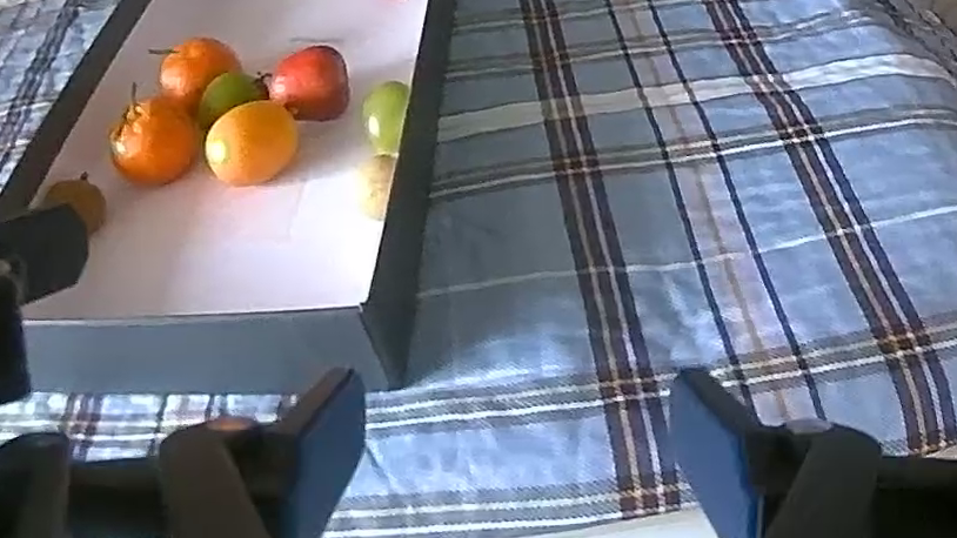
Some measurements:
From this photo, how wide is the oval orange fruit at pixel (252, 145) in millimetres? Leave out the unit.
38

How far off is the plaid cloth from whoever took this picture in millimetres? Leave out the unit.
328

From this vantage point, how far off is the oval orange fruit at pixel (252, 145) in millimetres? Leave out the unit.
333

